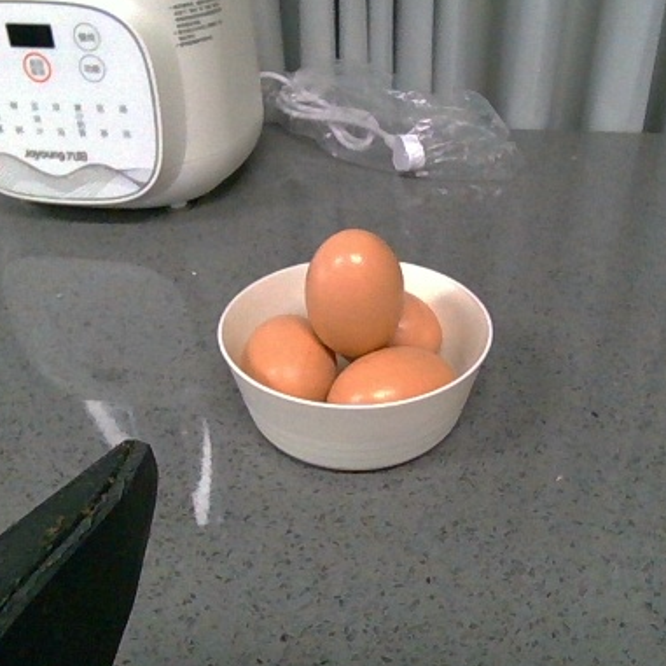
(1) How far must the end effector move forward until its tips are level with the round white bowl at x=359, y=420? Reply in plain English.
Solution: The round white bowl at x=359, y=420 lies ahead of the gripper tips, along the gripper axis, by 12.6 cm.
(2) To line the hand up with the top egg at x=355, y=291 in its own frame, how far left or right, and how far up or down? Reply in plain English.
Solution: The sideways and vertical offset from the gripper's axis to the top egg at x=355, y=291 is 1.4 cm to the left and 6.5 cm down.
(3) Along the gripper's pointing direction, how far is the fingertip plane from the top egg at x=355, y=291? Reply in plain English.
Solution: Ignoring sideways offset, the top egg at x=355, y=291 is ahead of the fingertips along the gripper's pointing direction by 16.8 cm.
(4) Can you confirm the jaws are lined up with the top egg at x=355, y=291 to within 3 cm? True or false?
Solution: false
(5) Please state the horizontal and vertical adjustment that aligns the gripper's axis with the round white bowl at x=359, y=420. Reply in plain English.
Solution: The in-plane displacement from the gripper axis to the round white bowl at x=359, y=420 amounts to 1.2 cm to the left and 9.7 cm down.
